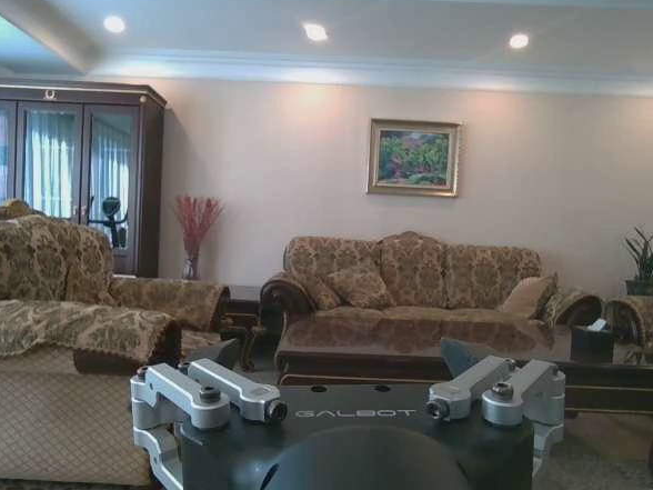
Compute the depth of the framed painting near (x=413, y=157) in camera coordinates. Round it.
About 384 centimetres.
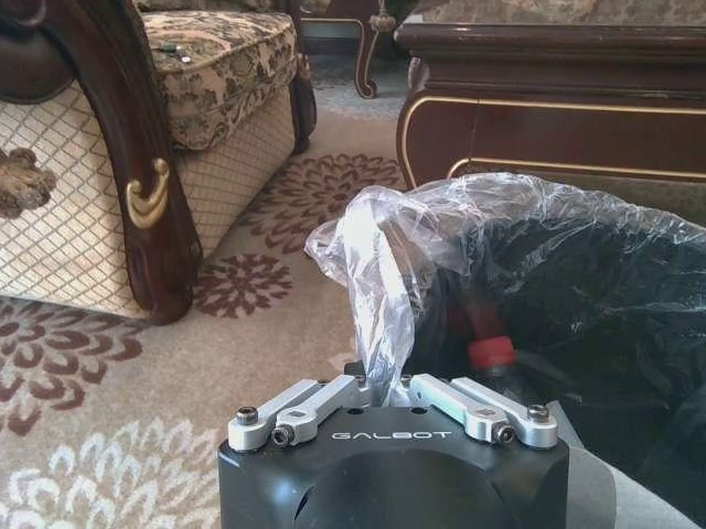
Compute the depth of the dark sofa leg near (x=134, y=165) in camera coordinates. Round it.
About 68 centimetres.
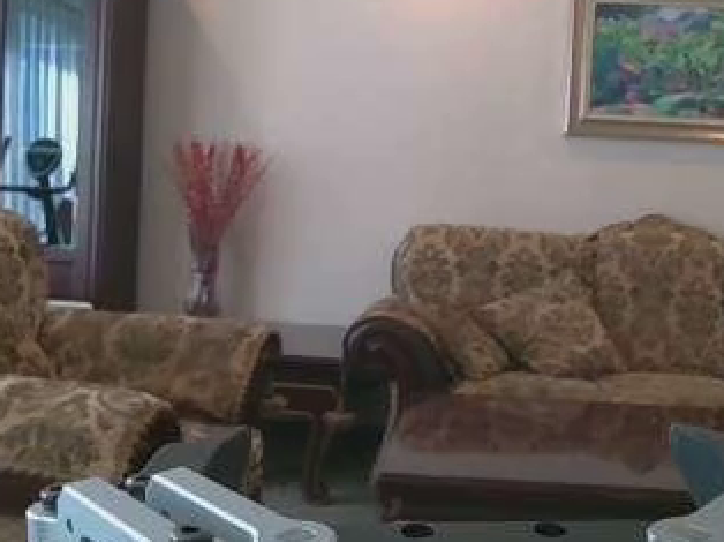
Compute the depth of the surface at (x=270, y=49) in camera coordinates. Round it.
About 388 centimetres.
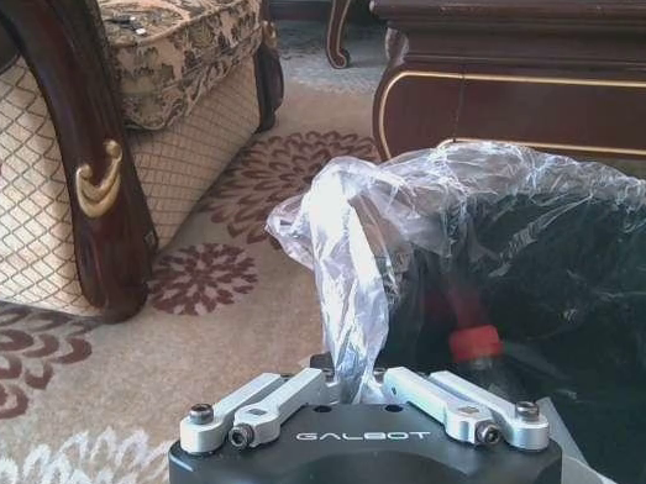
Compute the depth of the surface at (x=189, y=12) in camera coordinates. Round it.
About 88 centimetres.
